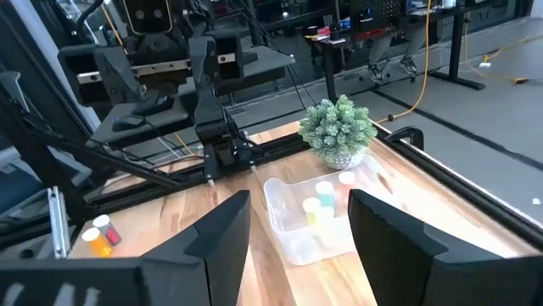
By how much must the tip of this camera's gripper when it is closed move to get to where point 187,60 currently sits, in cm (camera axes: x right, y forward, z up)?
(-10.6, 18.2, 11.6)

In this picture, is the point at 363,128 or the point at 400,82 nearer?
the point at 363,128

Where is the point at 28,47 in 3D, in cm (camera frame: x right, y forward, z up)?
(-222.4, 242.6, 93.4)

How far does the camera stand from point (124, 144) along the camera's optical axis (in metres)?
0.921

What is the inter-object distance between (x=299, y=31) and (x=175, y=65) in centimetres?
343.3

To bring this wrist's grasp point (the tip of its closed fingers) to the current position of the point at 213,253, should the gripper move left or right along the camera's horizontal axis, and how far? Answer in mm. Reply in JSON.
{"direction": "left", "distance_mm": 25}

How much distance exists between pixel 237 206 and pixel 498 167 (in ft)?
6.882

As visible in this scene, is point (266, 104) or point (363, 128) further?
point (266, 104)

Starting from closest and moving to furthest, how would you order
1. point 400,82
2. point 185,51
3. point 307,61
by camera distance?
point 185,51 < point 400,82 < point 307,61

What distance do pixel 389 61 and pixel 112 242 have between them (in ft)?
11.691

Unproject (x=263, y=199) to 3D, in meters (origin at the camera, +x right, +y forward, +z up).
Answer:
(-0.029, 0.567, -0.097)

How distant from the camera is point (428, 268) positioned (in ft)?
0.190

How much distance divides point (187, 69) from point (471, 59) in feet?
12.990

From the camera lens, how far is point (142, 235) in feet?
1.795

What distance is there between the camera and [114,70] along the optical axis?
0.870 feet

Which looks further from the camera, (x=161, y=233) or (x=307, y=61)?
(x=307, y=61)

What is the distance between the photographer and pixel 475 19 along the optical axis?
12.362 ft

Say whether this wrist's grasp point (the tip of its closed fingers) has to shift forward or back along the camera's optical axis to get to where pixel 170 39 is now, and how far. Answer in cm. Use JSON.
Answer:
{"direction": "forward", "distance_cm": 18.5}

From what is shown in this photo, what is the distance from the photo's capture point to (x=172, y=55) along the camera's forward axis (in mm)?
290

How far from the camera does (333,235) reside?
0.384m

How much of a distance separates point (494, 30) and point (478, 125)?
9.377 ft

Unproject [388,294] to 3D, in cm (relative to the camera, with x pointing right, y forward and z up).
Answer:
(3.1, 7.6, -4.0)

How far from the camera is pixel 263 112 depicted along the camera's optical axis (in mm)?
3269

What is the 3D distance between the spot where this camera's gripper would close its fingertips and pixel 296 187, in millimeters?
390

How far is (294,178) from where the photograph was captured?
604 millimetres

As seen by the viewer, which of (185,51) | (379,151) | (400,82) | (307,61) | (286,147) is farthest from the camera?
(307,61)

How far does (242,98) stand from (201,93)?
10.103 ft
